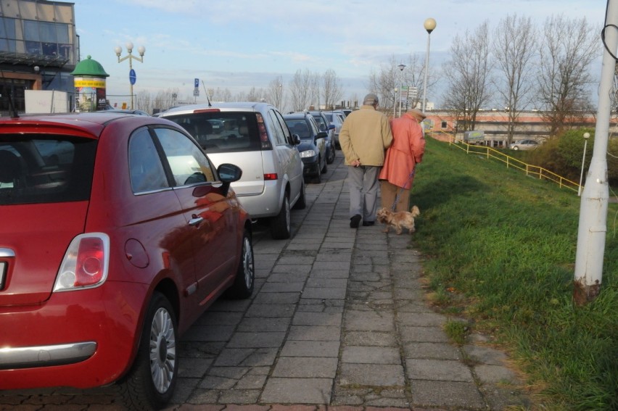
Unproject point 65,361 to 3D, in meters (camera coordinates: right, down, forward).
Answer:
(-1.20, 0.77, 3.20)

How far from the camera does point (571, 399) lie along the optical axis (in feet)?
11.9

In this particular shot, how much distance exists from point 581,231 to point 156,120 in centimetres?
325

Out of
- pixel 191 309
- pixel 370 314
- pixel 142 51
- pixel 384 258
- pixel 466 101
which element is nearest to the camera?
pixel 191 309

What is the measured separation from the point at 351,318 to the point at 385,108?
4511 cm

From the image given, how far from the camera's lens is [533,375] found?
4.05m

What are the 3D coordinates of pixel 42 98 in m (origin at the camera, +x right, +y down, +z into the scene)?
(-14.78, -5.95, 35.91)

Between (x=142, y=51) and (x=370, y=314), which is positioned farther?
(x=142, y=51)

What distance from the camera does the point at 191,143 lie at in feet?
17.8

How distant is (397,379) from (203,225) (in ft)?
5.70

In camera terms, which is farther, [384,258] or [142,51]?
[142,51]

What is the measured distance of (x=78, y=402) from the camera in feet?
12.8

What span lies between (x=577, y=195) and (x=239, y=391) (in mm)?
41291

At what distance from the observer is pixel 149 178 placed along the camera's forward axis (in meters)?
4.13

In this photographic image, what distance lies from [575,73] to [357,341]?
2555 inches

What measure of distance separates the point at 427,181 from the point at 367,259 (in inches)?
271

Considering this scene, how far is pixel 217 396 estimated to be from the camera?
396 centimetres

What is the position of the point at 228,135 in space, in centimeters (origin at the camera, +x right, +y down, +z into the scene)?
(-104, -92, 844)

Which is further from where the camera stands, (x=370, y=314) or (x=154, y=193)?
(x=370, y=314)

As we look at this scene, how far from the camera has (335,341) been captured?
4895mm

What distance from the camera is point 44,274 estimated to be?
3.20 meters

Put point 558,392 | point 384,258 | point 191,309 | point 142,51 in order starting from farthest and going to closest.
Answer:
point 142,51
point 384,258
point 191,309
point 558,392

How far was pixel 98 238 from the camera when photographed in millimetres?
3312
